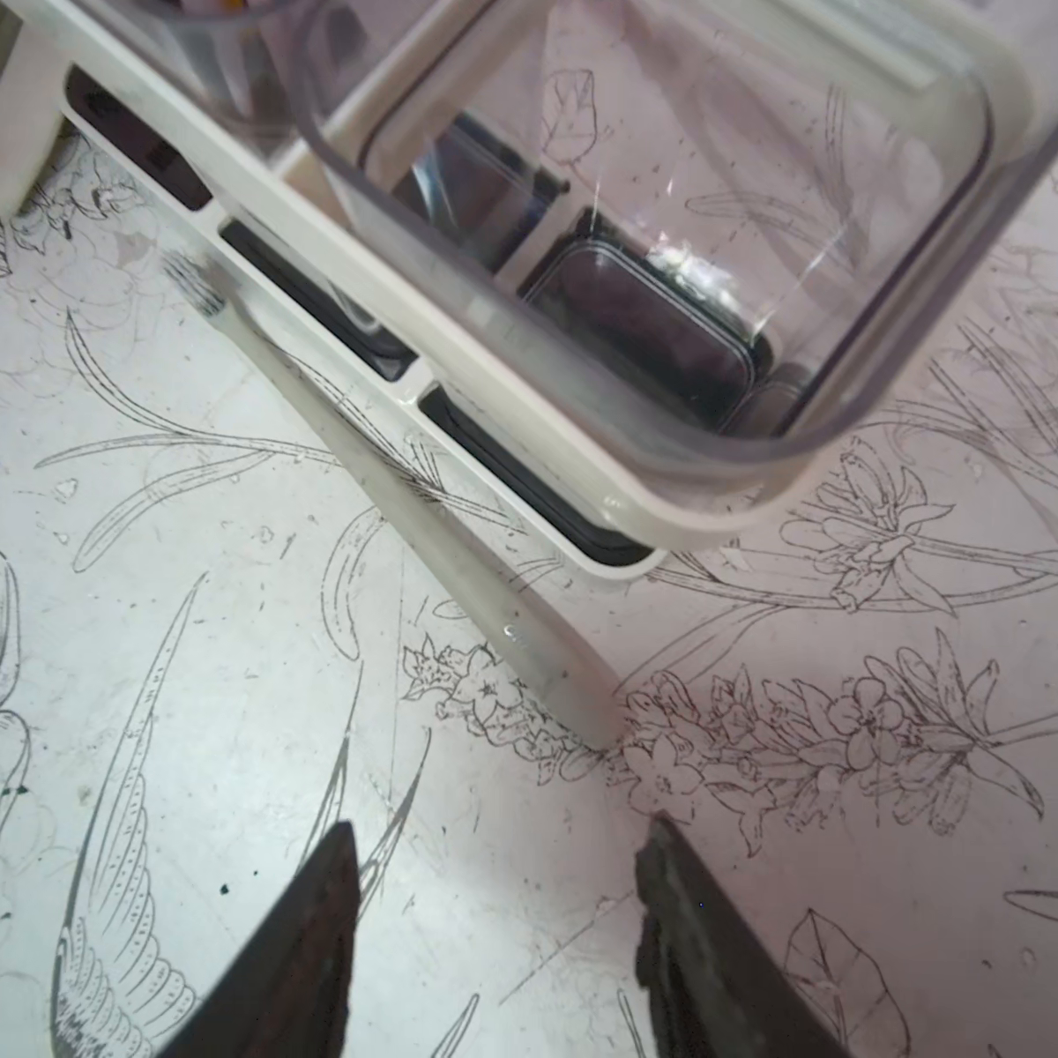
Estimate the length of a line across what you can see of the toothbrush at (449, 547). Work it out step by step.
True span ≈ 18.9 cm
Edges: (182, 254), (619, 734)
Span in pixels = √((619 - 182)² + (734 - 254)²) = 649 px
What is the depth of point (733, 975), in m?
0.065
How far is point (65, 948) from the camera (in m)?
0.160
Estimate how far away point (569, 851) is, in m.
0.158
